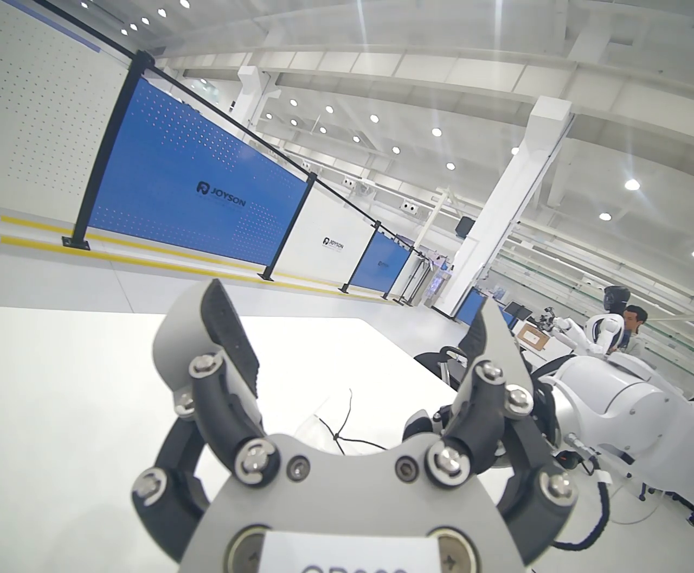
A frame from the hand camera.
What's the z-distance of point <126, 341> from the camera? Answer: About 0.332 metres
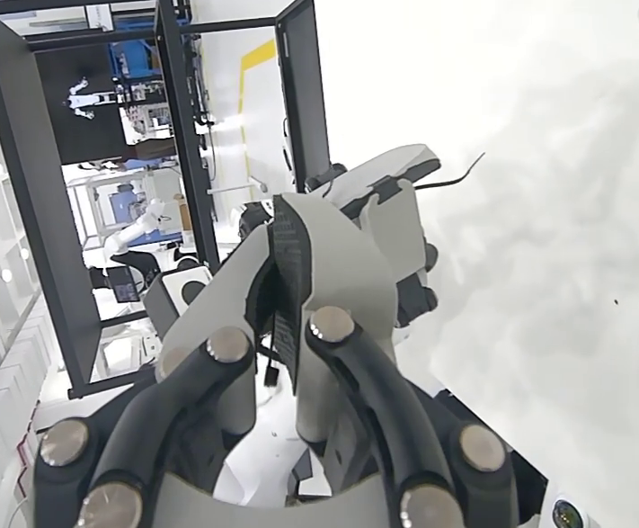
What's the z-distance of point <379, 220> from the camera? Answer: About 0.158 metres
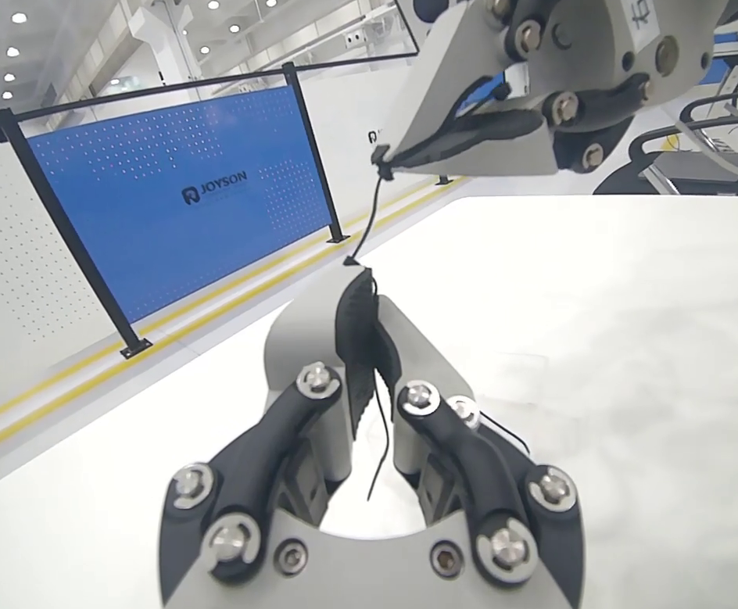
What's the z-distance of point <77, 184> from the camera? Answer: About 1.560 metres
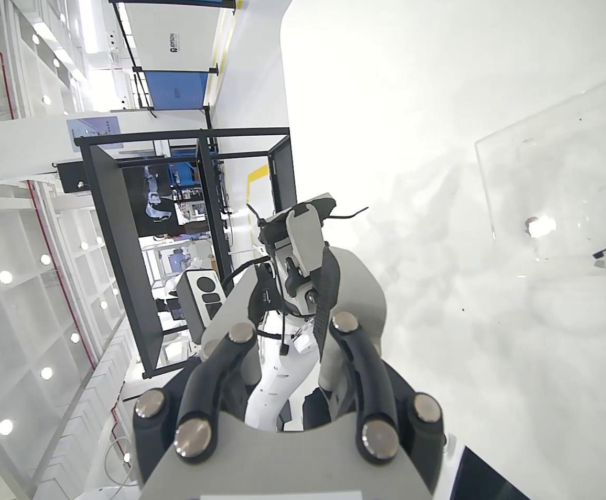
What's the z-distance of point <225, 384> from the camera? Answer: About 0.069 metres
